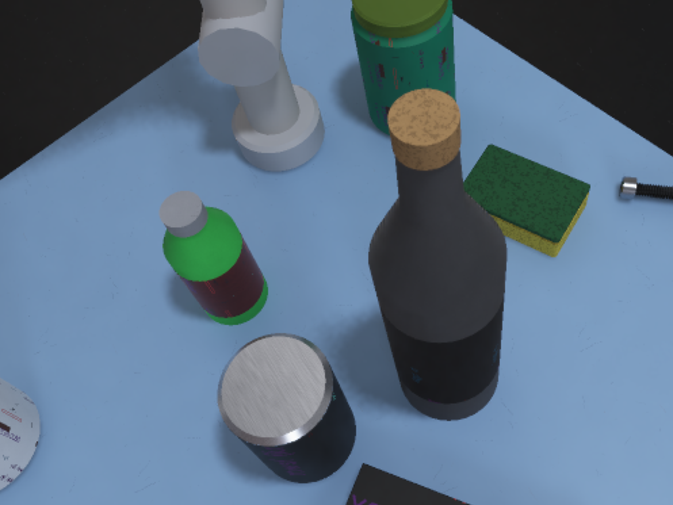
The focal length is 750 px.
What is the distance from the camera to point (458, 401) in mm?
509

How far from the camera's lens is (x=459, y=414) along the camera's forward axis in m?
0.536

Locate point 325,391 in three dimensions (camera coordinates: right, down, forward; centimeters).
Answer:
(-0.6, 8.6, 45.8)

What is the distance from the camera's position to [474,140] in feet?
2.193

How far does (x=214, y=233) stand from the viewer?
0.531 metres

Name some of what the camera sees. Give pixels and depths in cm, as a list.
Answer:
- bottle (438, 266): 36.7 cm
- can (287, 408): 45.7 cm

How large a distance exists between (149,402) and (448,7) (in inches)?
15.36

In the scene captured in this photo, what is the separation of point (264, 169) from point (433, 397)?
283mm

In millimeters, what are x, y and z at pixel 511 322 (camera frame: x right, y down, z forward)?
(137, 55, 576)

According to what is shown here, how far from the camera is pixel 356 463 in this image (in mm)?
543

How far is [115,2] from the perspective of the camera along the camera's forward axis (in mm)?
2173

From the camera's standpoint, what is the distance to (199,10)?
210.1 cm

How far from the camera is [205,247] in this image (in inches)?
20.81
